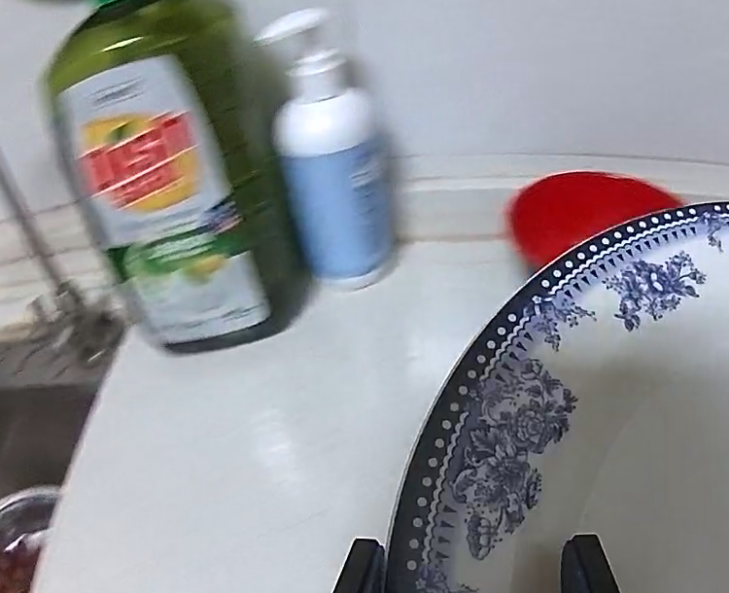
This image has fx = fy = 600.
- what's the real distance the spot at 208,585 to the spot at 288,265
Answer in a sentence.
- The vector from the spot at 208,585 to the spot at 288,265 has a length of 7.6 inches.
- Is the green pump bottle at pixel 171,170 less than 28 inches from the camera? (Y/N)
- Y
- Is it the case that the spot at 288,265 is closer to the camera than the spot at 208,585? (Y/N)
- N
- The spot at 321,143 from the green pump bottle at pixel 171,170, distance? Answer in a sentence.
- The green pump bottle at pixel 171,170 lies at a distance from the spot at 321,143 of about 3.3 inches.
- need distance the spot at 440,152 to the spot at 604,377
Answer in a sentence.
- The direct distance between the spot at 440,152 and the spot at 604,377 works out to 11.6 inches.
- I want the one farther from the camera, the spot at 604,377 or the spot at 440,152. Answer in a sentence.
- Of the spot at 604,377 and the spot at 440,152, the more distant from the viewpoint is the spot at 440,152.
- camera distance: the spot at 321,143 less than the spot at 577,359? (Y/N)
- N
